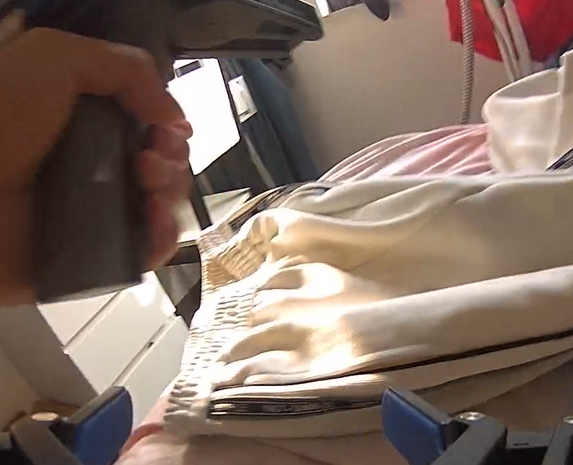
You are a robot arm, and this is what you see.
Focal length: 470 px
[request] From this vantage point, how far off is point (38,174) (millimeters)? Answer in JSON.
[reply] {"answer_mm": 129}
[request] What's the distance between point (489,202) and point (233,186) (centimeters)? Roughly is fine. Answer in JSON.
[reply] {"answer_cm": 153}
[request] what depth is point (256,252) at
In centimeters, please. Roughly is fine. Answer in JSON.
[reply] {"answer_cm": 52}
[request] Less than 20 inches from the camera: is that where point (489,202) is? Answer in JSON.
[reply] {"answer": true}
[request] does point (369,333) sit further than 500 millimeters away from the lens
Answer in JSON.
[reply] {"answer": false}
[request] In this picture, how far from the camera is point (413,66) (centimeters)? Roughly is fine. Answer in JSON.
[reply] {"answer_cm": 162}
